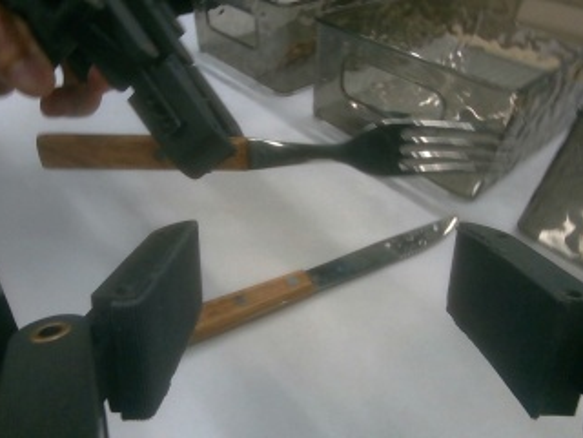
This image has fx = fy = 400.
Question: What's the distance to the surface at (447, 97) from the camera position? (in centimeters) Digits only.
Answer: 22.9

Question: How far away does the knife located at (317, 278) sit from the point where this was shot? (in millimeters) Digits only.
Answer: 200

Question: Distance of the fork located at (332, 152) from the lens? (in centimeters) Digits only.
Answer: 17.1

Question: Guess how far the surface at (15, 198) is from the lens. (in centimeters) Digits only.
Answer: 24.8

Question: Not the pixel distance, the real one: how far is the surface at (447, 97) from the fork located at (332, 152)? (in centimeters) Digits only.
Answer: 10.2

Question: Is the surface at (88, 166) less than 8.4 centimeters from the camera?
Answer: no

